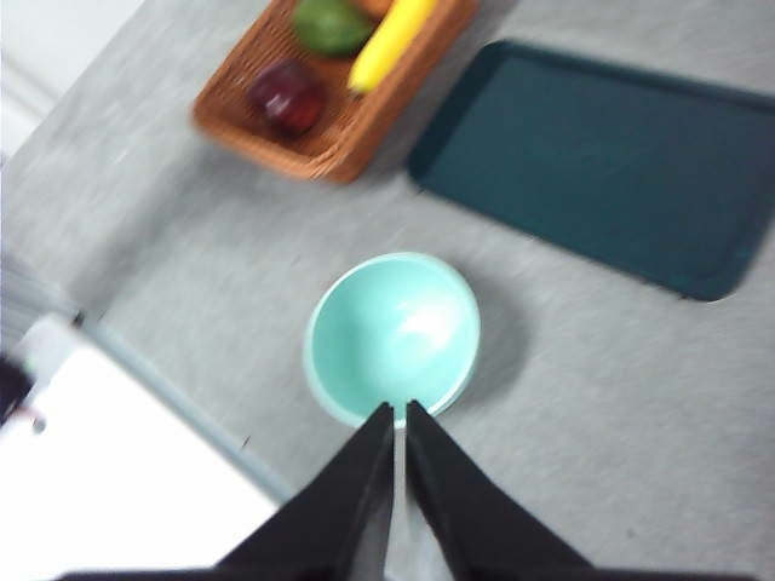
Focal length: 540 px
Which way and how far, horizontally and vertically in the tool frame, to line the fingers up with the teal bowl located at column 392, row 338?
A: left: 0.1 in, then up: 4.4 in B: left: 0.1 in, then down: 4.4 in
B

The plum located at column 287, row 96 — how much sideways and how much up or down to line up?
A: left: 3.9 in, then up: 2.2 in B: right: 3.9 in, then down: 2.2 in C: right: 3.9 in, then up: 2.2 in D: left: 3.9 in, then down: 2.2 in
A

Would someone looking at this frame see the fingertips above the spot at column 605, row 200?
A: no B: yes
A

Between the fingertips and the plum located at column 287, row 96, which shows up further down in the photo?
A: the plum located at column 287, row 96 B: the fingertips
B

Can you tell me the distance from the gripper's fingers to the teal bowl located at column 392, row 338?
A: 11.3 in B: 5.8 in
A

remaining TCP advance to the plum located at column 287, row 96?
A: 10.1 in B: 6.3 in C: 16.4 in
C

